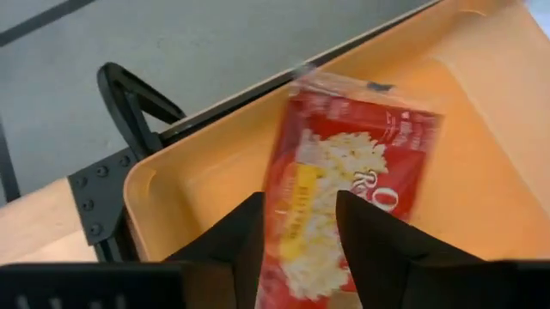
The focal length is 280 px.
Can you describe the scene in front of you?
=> I'm looking down into an orange bin with a red packet in it, which has a pale yellow food picture and some white lettering. My two dark gripper fingers reach in from the bottom of the view. Beyond the bin are a grey surface and a black bracket with bolts.
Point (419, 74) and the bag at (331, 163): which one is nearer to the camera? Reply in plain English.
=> The bag at (331, 163) is the nearer one.
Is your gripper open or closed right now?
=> My gripper is open, with a clear gap between its two fingers.
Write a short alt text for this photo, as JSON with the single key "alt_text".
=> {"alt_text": "Two black gripper fingers above a red packet lying in an orange bin"}
